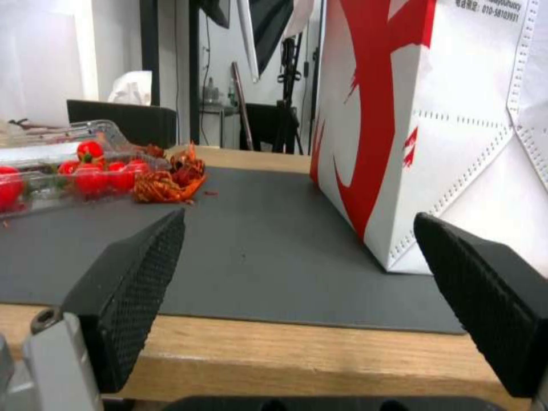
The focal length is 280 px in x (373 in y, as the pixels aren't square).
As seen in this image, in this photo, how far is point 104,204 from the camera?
32.2cm

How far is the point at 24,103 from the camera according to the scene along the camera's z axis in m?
0.753

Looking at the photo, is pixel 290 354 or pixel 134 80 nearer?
pixel 290 354

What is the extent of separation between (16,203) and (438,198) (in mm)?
388

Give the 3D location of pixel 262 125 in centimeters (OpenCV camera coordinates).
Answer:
(-12.5, -59.3, 274.2)

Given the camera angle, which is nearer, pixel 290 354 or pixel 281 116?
pixel 290 354

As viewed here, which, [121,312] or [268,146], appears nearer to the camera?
[121,312]

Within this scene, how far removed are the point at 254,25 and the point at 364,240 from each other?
3.920 ft

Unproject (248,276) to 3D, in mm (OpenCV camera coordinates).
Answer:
(-19, 40, 203)

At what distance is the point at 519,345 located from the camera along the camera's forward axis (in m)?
0.072

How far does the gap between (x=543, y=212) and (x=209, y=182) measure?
39.1 cm

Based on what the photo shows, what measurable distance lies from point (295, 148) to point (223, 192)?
223.5cm

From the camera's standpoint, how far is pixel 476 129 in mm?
209

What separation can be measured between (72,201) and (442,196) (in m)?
0.369

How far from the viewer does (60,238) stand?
0.241 meters

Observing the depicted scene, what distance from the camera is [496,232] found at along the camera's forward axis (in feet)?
0.743

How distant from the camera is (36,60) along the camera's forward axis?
69.6cm

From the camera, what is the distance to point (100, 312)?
0.226 ft

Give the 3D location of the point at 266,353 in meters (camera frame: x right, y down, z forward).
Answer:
(-0.004, 0.057, 0.141)

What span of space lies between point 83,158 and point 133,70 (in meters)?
0.708

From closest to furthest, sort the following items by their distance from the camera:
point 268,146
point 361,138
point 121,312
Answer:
point 121,312 → point 361,138 → point 268,146

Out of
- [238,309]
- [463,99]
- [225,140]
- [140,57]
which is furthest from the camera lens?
[225,140]

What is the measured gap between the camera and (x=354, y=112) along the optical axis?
0.914ft
